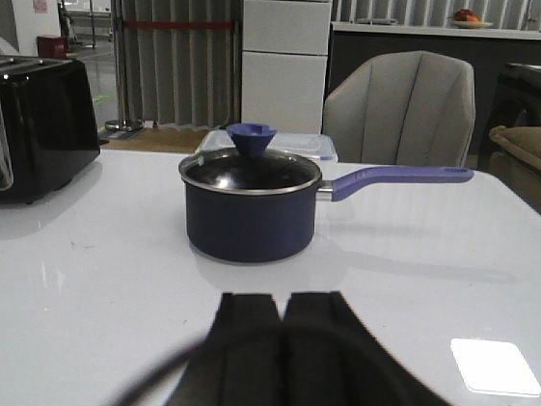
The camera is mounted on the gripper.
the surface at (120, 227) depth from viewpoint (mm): 617
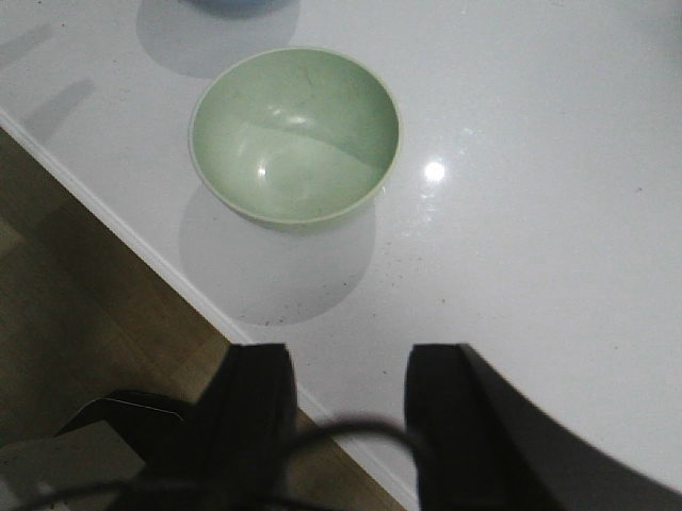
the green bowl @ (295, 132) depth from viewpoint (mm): 391
